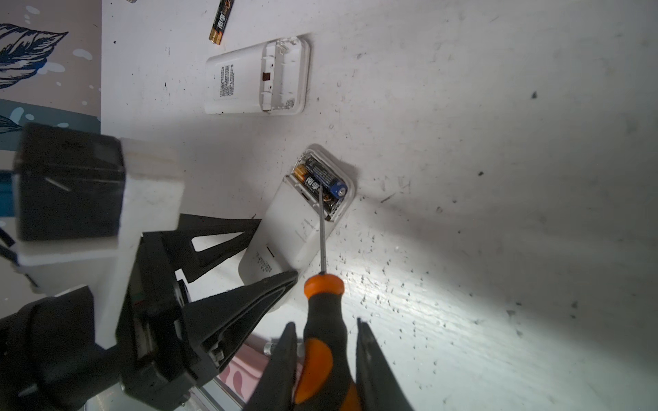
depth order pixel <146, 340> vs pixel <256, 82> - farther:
pixel <256, 82>
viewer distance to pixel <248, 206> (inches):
8.9
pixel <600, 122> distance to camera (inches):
4.0
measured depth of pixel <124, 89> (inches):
15.5
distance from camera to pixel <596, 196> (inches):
4.0
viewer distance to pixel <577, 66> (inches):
4.1
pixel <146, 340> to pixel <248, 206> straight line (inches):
4.9
